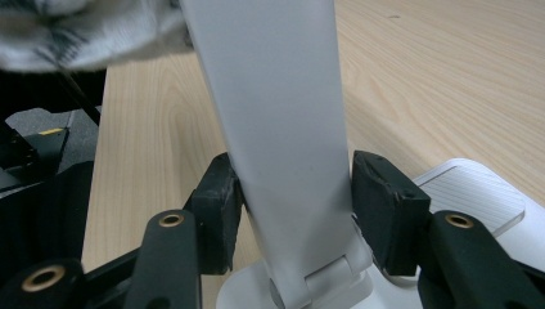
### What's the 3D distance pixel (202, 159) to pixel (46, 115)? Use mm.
1640

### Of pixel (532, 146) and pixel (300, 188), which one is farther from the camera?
pixel (532, 146)

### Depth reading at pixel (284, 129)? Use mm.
74

